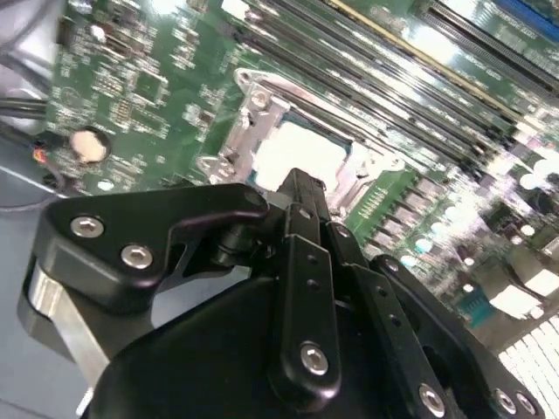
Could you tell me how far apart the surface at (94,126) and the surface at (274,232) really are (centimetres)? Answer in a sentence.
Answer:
The distance separating the surface at (94,126) and the surface at (274,232) is roughly 15.3 cm.
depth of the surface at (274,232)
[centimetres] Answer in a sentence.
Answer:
The estimated depth of the surface at (274,232) from the camera is 11.3 cm.
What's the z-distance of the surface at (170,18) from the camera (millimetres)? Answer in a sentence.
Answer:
From the lens, the surface at (170,18) is about 172 mm away.
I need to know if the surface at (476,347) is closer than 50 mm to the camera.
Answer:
No.
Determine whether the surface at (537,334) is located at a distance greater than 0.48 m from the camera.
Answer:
No.
